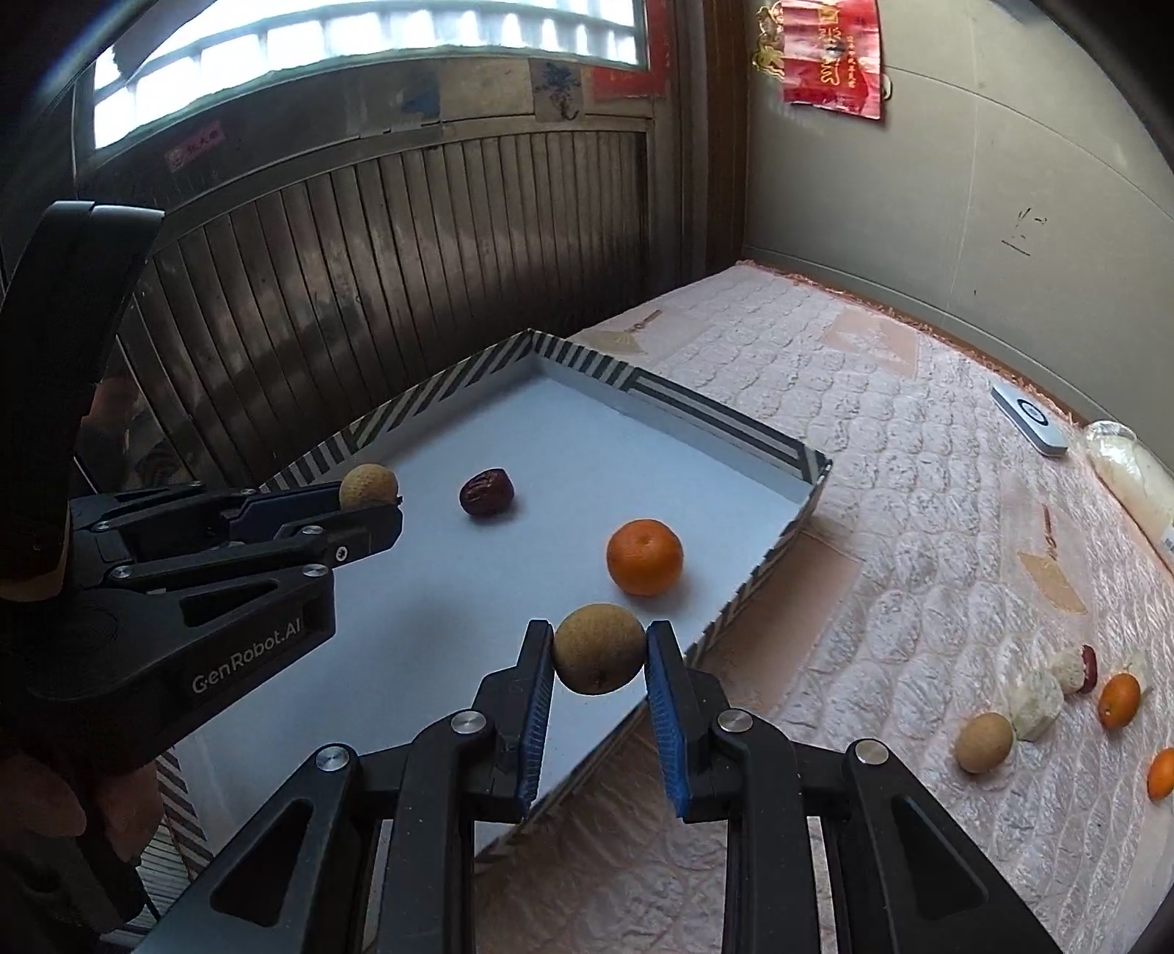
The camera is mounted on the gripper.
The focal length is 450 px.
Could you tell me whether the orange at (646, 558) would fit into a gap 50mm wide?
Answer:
Yes
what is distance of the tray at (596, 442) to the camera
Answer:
262mm
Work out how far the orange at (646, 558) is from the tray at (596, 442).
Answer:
107mm
